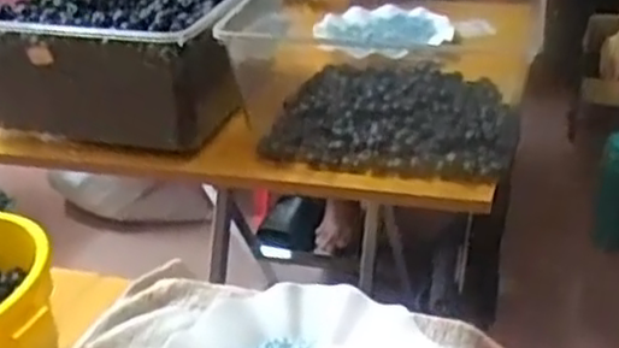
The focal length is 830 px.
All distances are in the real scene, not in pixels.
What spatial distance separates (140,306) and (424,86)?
48.1cm

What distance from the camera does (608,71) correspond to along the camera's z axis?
194.2 cm

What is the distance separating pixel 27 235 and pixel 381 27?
28.14 inches

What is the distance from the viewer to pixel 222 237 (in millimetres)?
1213

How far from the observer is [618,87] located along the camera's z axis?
1799mm

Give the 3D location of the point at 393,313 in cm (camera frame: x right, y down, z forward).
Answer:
(6.1, 10.2, 59.9)

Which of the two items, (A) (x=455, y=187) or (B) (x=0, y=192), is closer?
(A) (x=455, y=187)

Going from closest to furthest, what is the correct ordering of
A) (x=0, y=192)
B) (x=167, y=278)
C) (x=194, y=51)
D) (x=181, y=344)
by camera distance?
1. (x=181, y=344)
2. (x=167, y=278)
3. (x=194, y=51)
4. (x=0, y=192)

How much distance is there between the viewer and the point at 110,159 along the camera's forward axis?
89.6 cm

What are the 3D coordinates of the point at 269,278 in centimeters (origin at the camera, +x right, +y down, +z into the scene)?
(-7.1, 18.5, 146.5)

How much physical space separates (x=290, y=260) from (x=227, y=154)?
2.028 ft

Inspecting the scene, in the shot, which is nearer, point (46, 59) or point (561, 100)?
point (46, 59)

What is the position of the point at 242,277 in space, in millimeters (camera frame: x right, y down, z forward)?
(-117, 183, 1466)

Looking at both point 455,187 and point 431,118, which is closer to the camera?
point 455,187

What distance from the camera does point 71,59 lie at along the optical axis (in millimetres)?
840

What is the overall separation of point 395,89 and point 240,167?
0.758 feet

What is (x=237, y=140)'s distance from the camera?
882 millimetres

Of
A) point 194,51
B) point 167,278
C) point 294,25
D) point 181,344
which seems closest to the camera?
point 181,344

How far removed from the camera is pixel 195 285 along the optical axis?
66.3 cm

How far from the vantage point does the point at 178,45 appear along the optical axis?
79.6 centimetres

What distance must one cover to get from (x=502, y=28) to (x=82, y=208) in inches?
36.86

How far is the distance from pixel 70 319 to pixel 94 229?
1.067 meters

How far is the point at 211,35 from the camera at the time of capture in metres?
0.790
